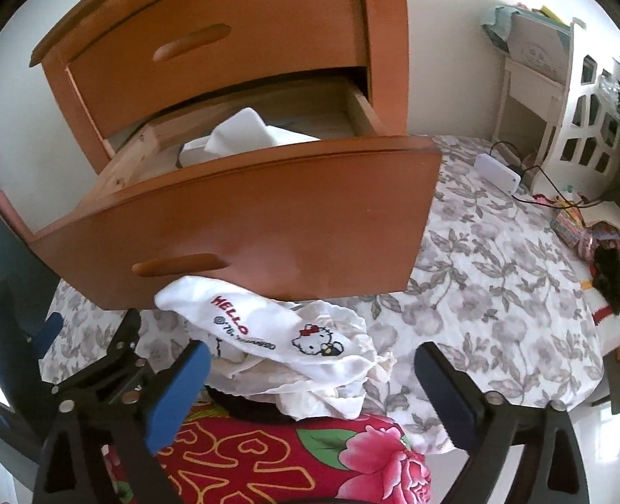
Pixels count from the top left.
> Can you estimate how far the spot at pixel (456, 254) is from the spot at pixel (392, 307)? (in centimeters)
15.1
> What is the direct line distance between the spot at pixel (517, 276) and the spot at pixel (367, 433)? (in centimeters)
37.1
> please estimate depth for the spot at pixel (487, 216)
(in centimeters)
42.2
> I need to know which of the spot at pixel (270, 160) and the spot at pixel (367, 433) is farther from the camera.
spot at pixel (367, 433)
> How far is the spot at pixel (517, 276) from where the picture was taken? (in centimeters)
33.7
